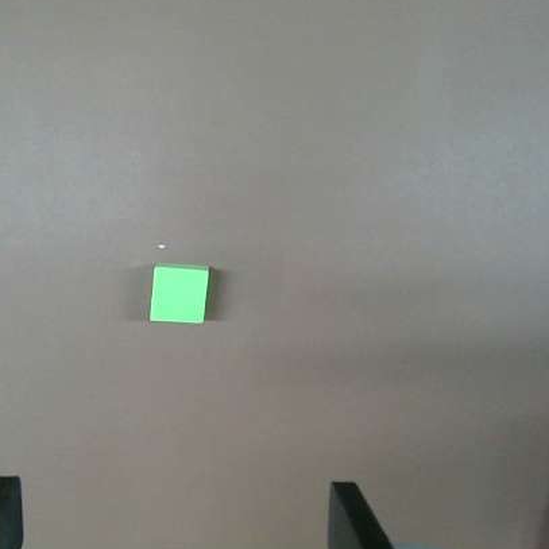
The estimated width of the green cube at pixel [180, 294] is 0.06 m.
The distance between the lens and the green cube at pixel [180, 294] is 0.58 m.
